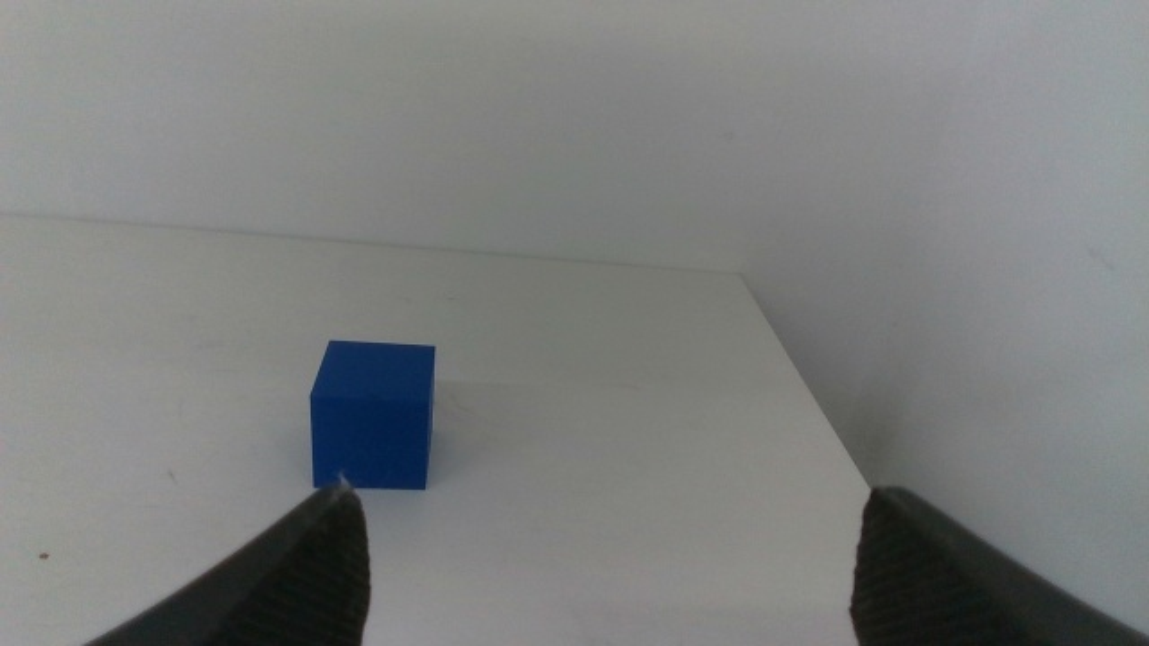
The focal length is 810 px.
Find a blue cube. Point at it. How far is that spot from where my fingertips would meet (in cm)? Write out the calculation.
Where the fingertips would meet: pixel (612, 545), depth ≈ 11.9 cm
Blue cube: pixel (374, 417), depth ≈ 36.5 cm
Forward = object depth - fingertip depth = 36.5 - 11.9 = 24.6 cm
Right of the fingertips ≈ -9.2 cm
Down from the fingertips ≈ 0.8 cm
Distance = sqrt(forward^2 + right^2 + down^2) = sqrt(24.6^2 + (-9.2)^2 + 0.8^2) = 26.3 cm
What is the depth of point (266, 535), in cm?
9.8
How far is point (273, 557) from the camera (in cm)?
9.2
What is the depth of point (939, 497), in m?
0.595
